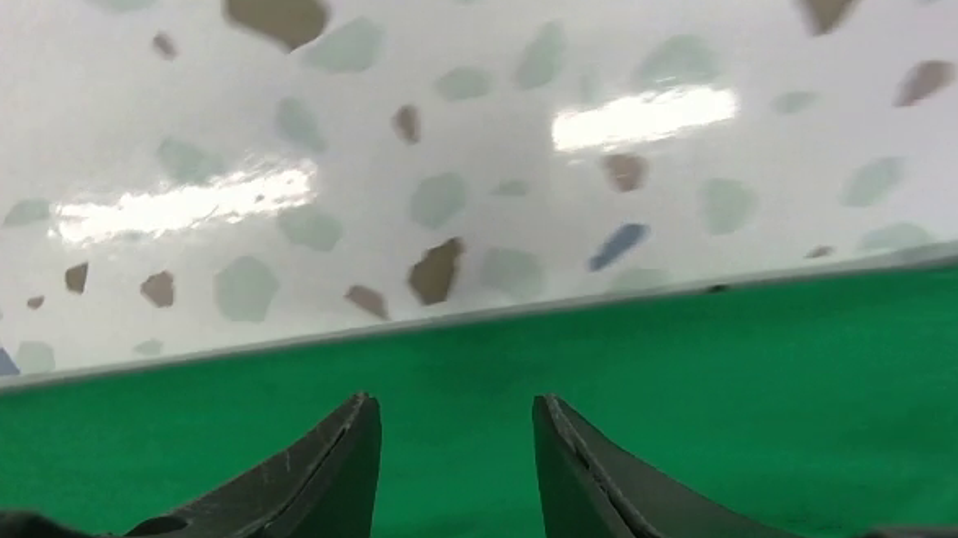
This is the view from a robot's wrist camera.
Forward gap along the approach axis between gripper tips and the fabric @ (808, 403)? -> 22 millimetres
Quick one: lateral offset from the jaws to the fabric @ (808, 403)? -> right 104 millimetres
